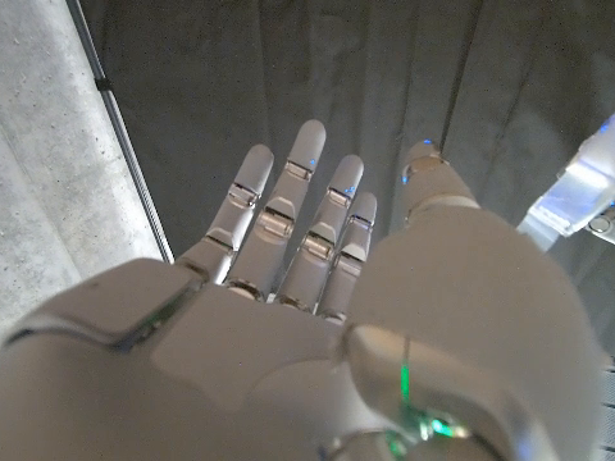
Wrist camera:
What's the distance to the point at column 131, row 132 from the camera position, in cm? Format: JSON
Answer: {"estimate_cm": 72.2}
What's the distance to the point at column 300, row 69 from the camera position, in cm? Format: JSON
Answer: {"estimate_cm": 57.5}
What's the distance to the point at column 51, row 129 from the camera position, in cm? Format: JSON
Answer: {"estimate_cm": 61.6}
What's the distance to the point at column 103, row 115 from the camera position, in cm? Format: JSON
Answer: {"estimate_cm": 71.4}
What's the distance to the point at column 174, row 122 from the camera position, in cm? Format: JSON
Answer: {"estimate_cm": 68.4}
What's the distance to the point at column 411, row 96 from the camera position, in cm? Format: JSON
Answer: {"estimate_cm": 56.3}
